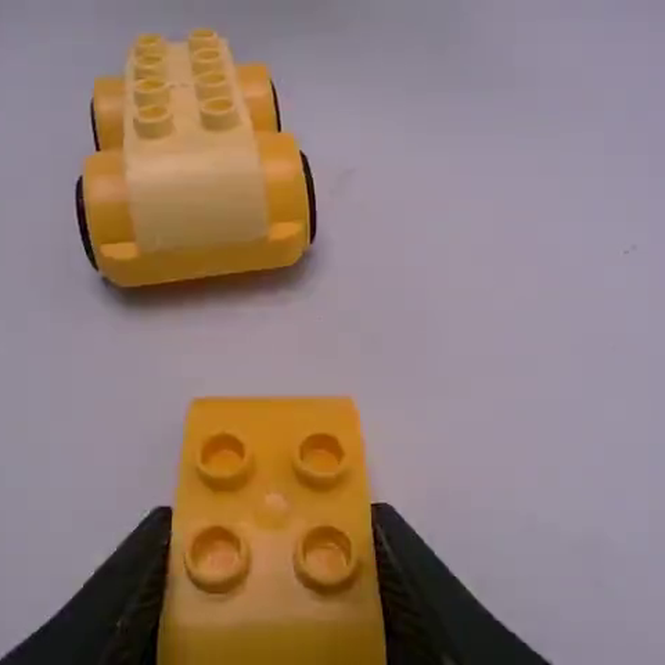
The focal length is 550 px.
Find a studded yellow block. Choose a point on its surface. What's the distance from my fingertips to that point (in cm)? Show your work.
Where the fingertips would meet: pixel (277, 538), depth ≈ 9.5 cm
Studded yellow block: pixel (273, 567), depth ≈ 8.1 cm
Ahead = object depth - fingertip depth = 8.1 - 9.5 = -1.4 cm
Right of the fingertips ≈ -0.1 cm
Down from the fingertips ≈ -0.1 cm
Total distance = sqrt(ahead^2 + right^2 + down^2) = sqrt((-1.4)^2 + (-0.1)^2 + (-0.1)^2) = 1.4 cm
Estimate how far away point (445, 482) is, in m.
0.112
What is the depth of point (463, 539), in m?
0.104
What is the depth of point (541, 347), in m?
0.135
